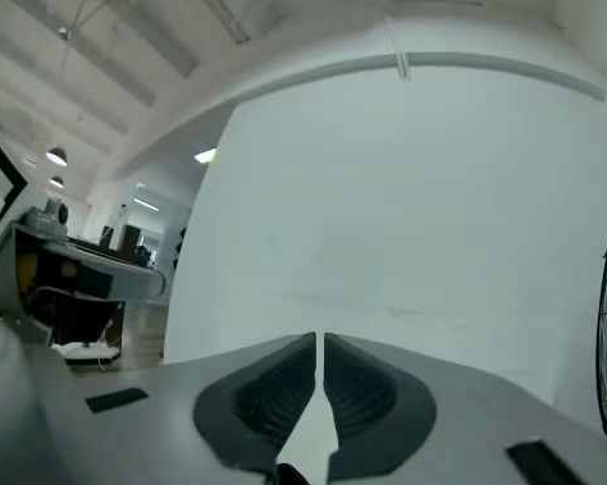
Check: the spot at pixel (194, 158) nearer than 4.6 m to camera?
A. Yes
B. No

A

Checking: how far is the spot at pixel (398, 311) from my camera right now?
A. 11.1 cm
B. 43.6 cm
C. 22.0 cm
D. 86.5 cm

B

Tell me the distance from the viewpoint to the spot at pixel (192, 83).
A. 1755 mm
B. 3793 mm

A

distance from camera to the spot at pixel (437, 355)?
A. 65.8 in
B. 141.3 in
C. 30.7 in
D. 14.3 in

D

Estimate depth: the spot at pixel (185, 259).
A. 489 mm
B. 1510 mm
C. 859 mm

C

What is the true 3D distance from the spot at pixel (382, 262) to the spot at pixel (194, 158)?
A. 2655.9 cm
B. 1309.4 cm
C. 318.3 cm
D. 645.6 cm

C

